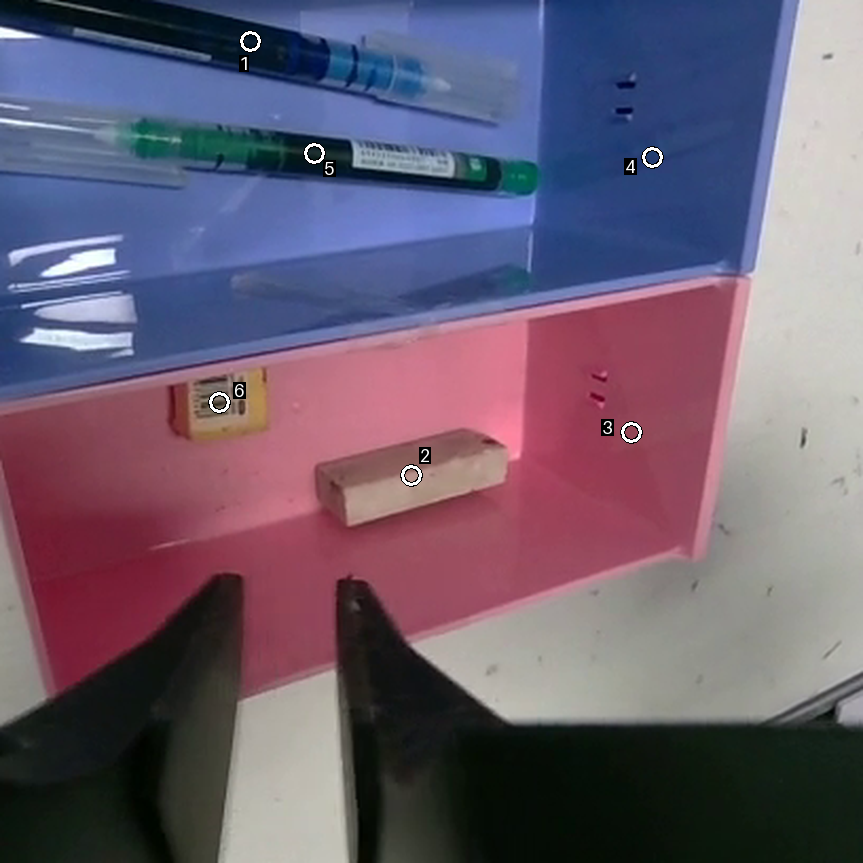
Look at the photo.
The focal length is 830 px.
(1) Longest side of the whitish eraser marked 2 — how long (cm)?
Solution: The real-world length of the whitish eraser marked 2 comes to approximately 5.7 centimeters.
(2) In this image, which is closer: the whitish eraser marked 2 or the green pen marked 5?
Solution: Of the whitish eraser marked 2 and the green pen marked 5, the shallower in depth is the green pen.
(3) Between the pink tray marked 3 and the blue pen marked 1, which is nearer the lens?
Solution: In the comparison between the blue pen marked 1 and the pink tray marked 3, the closer to the camera is the blue pen.
